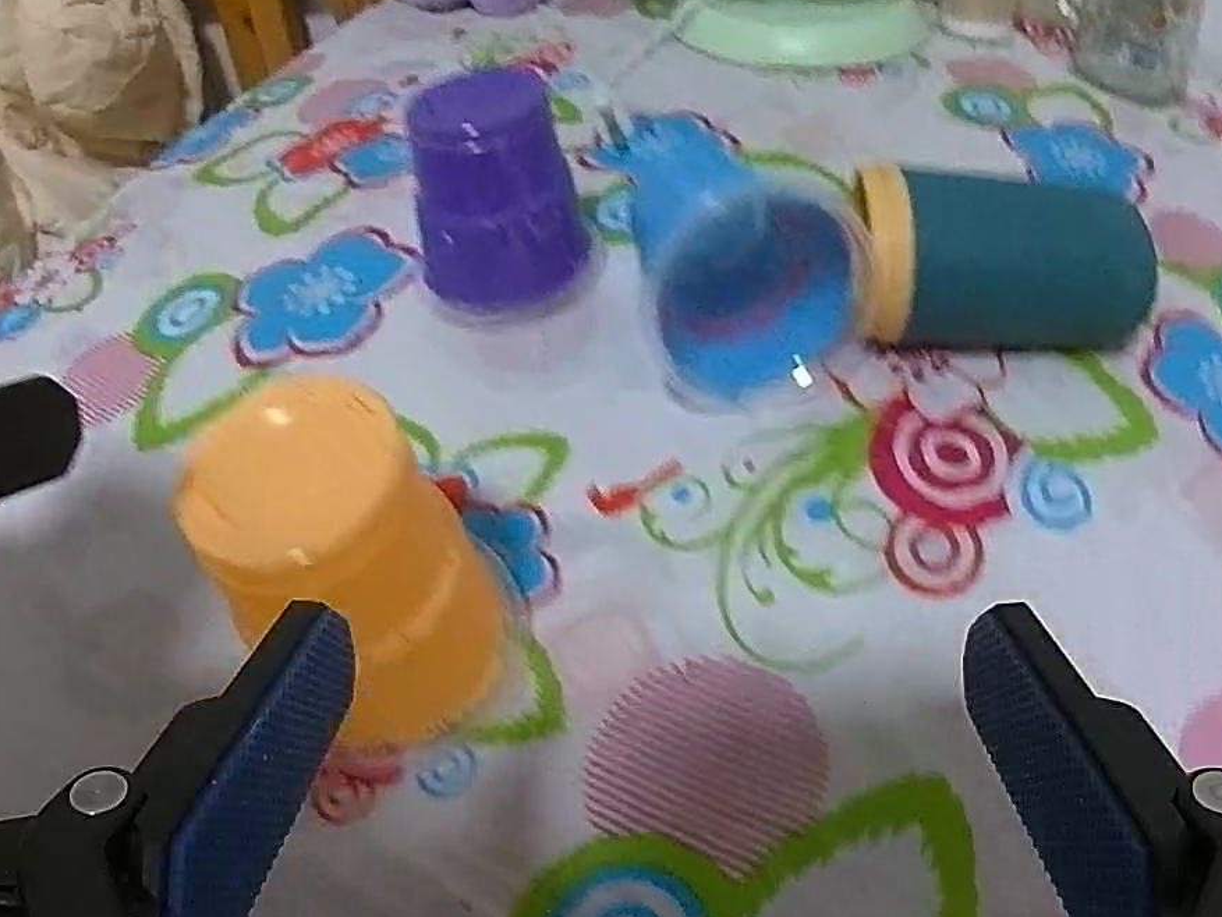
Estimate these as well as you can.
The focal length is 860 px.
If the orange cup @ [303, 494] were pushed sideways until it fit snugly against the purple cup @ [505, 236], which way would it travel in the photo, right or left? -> right
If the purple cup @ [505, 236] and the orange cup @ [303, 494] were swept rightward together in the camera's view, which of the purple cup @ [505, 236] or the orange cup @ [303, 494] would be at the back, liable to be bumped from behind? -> the orange cup
